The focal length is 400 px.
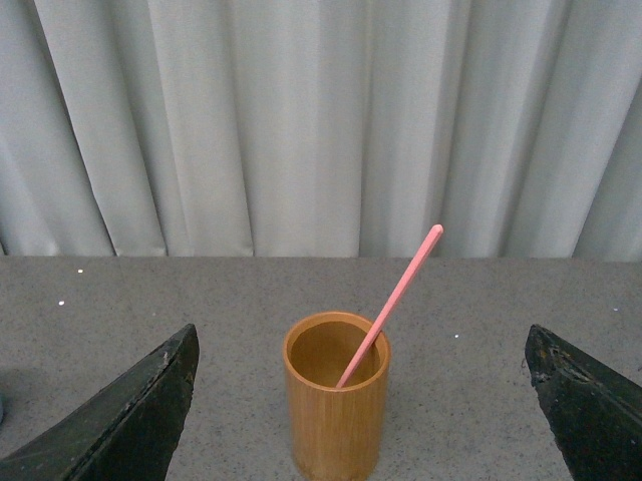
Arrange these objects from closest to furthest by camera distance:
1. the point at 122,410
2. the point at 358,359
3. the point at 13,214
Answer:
the point at 122,410
the point at 358,359
the point at 13,214

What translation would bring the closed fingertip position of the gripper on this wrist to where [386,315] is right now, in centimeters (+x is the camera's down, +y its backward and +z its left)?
(3.0, -20.2, -4.1)

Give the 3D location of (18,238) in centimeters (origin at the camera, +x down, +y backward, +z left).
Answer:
(-1.0, -64.4, 49.4)

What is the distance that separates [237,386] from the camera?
42.2 cm

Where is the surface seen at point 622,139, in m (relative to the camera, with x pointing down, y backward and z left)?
(-0.153, -0.573, -0.436)

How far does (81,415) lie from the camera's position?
68 millimetres

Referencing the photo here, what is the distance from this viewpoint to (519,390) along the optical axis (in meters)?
0.416

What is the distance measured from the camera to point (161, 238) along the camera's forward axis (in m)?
0.632

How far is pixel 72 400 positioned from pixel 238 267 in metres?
0.271

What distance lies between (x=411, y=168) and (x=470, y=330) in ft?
0.784

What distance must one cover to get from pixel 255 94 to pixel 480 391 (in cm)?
45.4

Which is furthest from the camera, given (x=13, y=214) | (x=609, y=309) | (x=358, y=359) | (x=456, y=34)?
(x=13, y=214)

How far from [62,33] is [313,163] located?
329 mm

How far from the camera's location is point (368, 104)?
55.1 cm

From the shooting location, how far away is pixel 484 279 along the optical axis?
0.584m

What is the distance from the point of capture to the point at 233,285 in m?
0.571

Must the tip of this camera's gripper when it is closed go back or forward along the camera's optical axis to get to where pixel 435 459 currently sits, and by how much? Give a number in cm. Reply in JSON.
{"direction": "forward", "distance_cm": 25.3}

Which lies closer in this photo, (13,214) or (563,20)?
(563,20)

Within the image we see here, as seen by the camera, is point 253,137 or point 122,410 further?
point 253,137

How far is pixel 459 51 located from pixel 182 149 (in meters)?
0.383

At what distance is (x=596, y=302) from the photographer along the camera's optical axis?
539mm

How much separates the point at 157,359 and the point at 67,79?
1.744 ft

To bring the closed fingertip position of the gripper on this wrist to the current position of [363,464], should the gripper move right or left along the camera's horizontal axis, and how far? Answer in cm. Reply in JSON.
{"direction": "right", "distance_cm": 2.7}

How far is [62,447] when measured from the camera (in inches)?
2.43

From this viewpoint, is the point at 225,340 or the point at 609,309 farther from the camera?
the point at 609,309

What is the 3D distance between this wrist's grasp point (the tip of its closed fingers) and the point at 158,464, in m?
0.051

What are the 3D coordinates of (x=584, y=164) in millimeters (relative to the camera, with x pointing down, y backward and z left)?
(-116, -568, -377)
